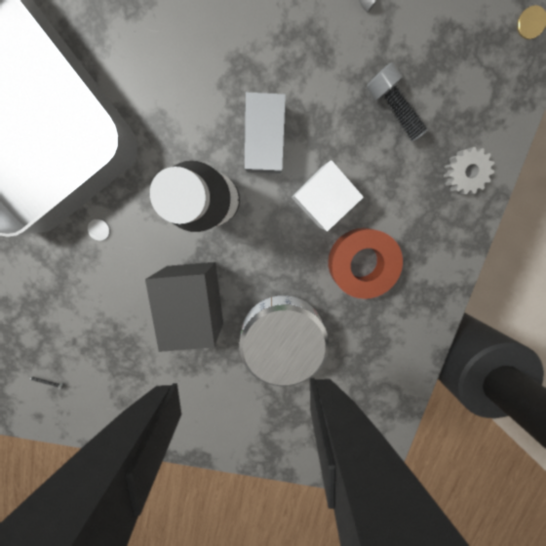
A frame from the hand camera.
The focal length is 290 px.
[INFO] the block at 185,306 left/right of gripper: left
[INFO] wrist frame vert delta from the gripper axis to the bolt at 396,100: up: 15.4 centimetres
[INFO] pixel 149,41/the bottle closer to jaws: the bottle
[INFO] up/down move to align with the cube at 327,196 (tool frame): up: 7.7 centimetres
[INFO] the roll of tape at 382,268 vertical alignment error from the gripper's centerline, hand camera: up: 1.1 centimetres
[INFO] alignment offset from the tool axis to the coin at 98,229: left: 15.3 centimetres, then up: 4.7 centimetres
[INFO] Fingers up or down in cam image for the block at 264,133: up
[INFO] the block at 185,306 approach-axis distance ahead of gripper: 12.7 centimetres
